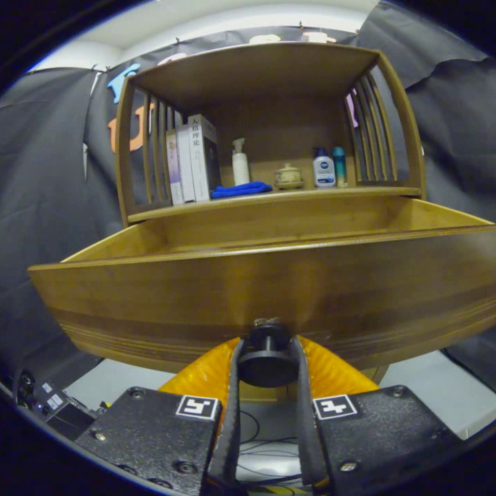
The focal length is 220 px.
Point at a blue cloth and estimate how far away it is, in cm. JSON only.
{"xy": [257, 187], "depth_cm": 52.5}
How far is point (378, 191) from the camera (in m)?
0.328
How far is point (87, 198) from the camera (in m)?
0.838
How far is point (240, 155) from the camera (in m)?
0.592
